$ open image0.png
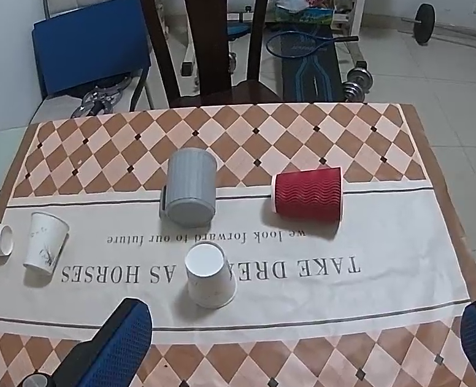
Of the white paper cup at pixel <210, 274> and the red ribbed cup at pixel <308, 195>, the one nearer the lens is the white paper cup.
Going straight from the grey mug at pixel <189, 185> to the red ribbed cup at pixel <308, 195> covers 174 mm.
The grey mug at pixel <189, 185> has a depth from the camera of 550 mm.
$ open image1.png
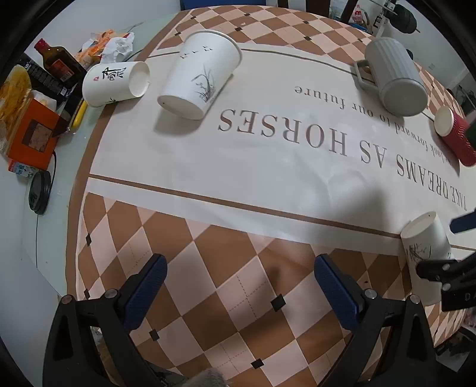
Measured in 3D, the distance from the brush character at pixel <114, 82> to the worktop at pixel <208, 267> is 243 mm.
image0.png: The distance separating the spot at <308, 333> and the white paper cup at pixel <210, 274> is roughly 159 mm.
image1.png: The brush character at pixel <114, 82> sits 150 mm from the camera.
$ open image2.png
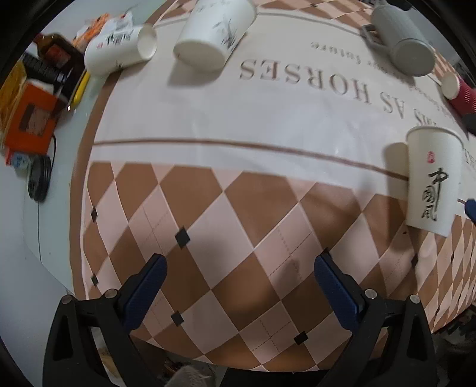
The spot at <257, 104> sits 142 mm from the camera.
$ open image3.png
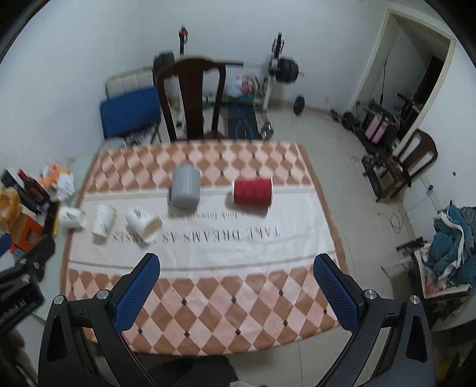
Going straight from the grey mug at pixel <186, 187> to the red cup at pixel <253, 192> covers 173 mm.
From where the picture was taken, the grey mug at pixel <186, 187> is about 452 mm away.
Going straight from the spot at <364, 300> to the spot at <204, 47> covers 2281 mm.
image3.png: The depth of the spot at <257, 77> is 1871 mm.
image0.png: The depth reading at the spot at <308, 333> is 483 mm.
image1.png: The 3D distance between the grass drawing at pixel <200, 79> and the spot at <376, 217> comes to 217 mm.
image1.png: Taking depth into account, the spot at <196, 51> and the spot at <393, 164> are 246 mm apart.
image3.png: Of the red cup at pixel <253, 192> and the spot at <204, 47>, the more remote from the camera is the spot at <204, 47>.
